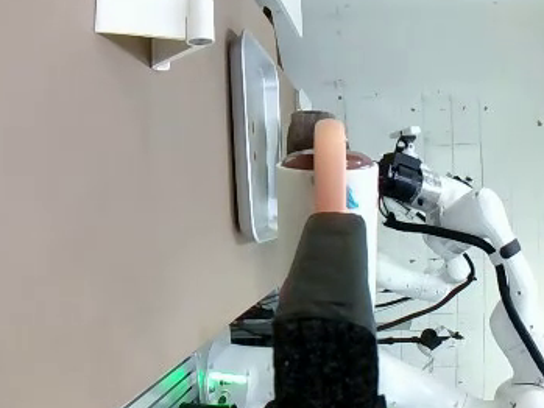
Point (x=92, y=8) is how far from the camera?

466 mm

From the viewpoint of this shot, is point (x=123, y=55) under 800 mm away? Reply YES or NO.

YES

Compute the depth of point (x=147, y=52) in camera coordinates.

585 mm

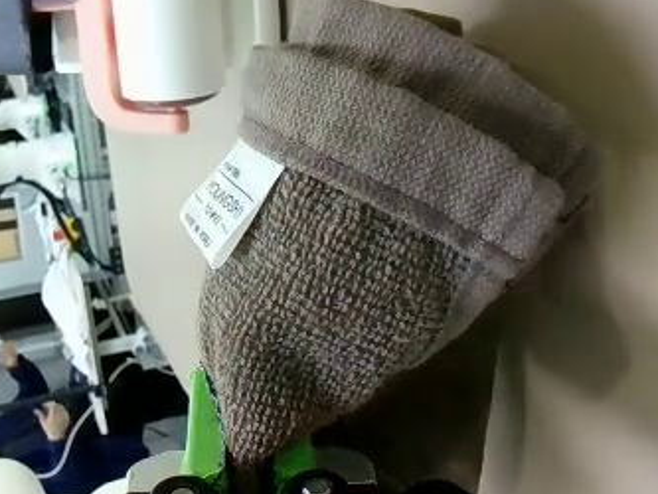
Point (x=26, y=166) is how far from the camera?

1941 mm

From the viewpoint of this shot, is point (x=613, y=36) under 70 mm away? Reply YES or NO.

NO

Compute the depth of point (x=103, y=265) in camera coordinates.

2099 mm

